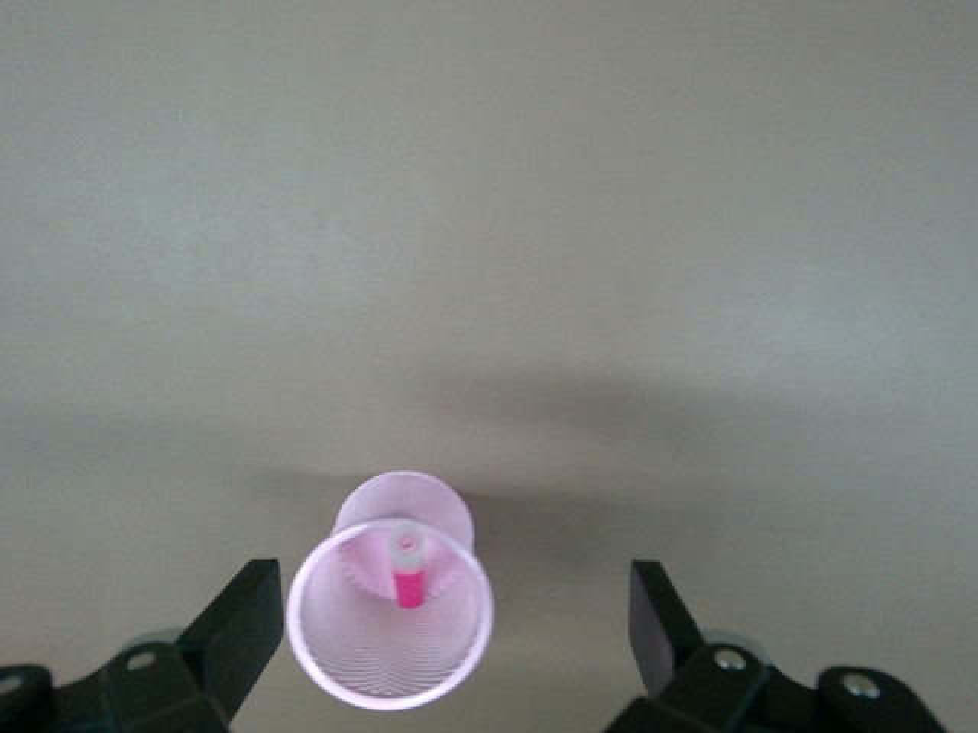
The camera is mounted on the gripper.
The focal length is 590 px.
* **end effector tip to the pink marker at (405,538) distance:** 0.087 m
